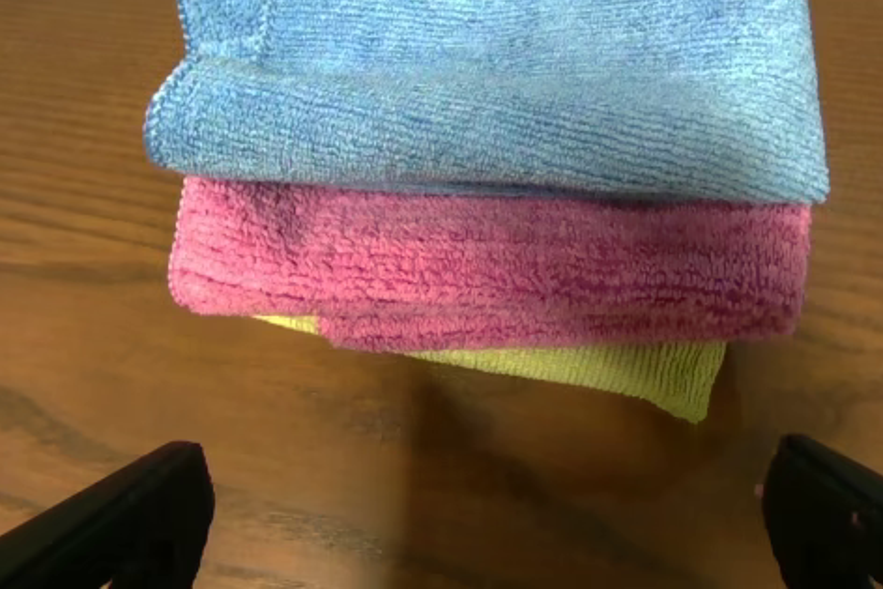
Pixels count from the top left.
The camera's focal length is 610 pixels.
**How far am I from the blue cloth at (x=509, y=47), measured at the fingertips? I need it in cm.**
9.6 cm.

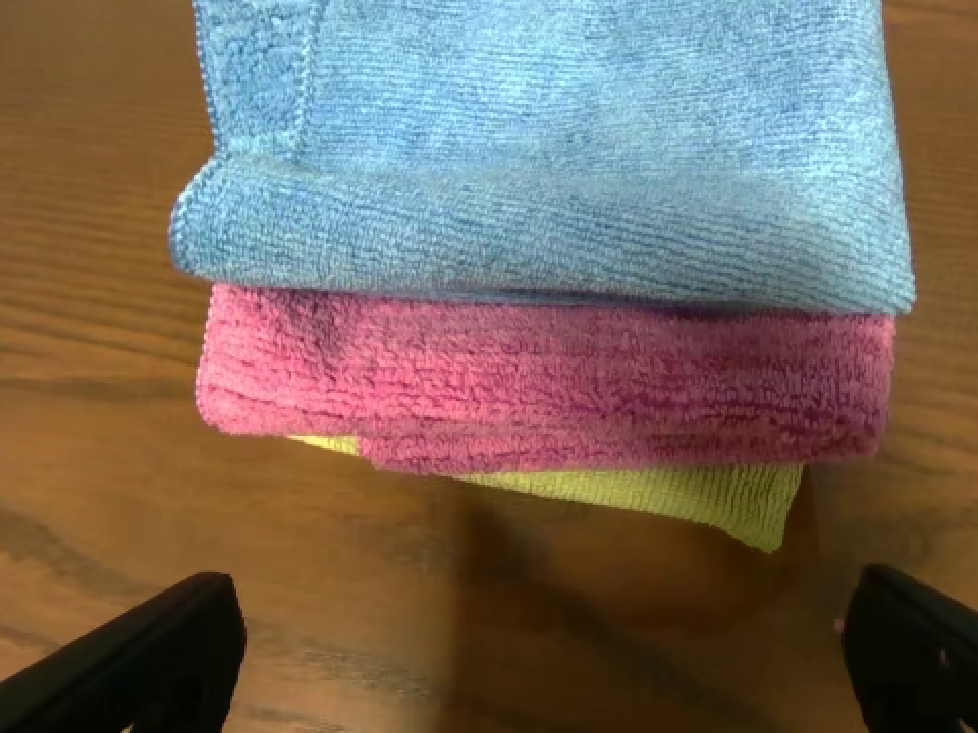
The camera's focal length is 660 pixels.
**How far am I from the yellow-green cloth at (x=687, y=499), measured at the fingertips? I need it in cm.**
8.1 cm.

